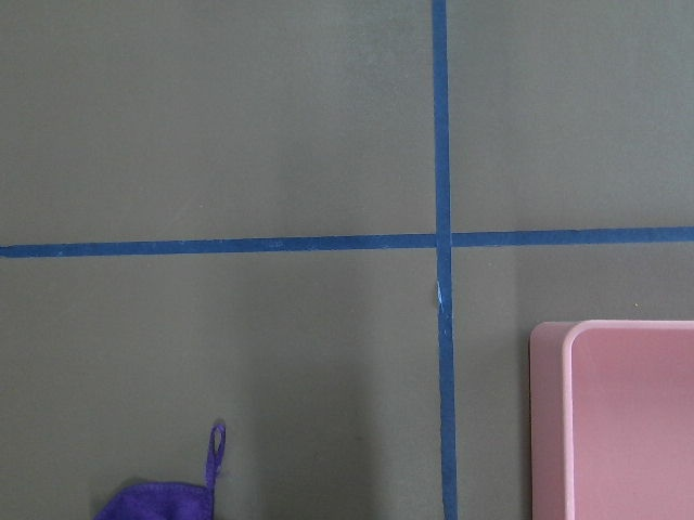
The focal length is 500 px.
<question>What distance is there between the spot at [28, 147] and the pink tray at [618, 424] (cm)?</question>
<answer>47.6 cm.</answer>
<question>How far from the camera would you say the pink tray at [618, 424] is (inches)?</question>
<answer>13.1 in.</answer>
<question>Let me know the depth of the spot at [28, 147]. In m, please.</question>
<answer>0.390 m.</answer>
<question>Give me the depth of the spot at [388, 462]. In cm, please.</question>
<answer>35.2 cm.</answer>
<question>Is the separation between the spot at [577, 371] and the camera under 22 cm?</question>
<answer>No.</answer>
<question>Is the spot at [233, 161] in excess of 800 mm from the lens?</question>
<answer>No.</answer>
